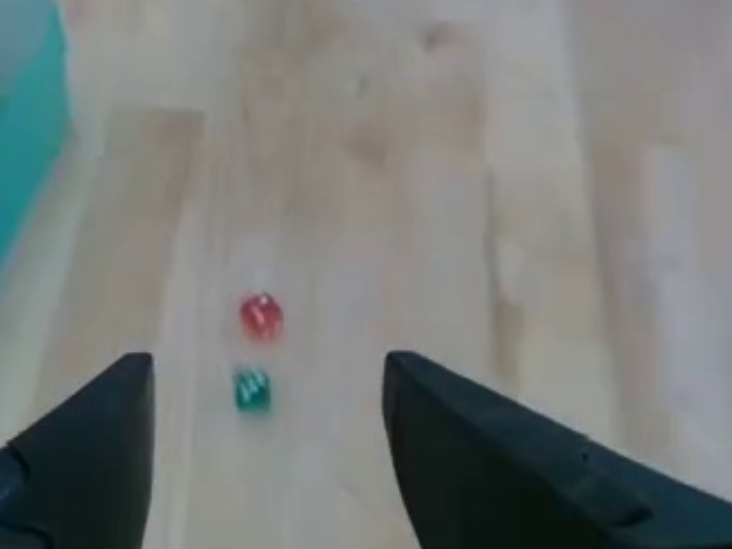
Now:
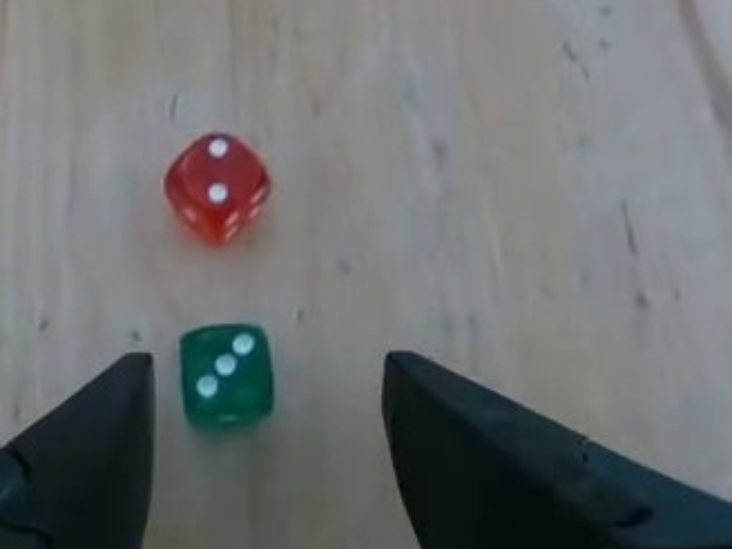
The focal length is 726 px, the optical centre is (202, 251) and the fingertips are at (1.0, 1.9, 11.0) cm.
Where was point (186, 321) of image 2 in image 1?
[239, 370]
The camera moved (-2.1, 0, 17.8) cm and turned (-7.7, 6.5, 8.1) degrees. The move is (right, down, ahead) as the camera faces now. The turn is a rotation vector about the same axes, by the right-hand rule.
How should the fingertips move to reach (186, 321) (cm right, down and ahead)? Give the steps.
Match in image 1: (239, 370)
Lens distortion: too large to triangulate
Estimated depth ≈ 11.6 cm
Right of the camera = (x − centre x) × depth / focal length = (186 − 202) × 11.6 / 726 = -0.3 cm
Down from the camera = (y − centre y) × depth / focal length = (321 − 251) × 11.6 / 726 = 1.1 cm
Offset = (right, down, depth) − fingertips = (-0.3, 1.1, 11.6) − (1.0, 1.9, 11.0) = (-1.3, -0.8, 0.6) cm
Would the fingertips close on that exact spot? maybe
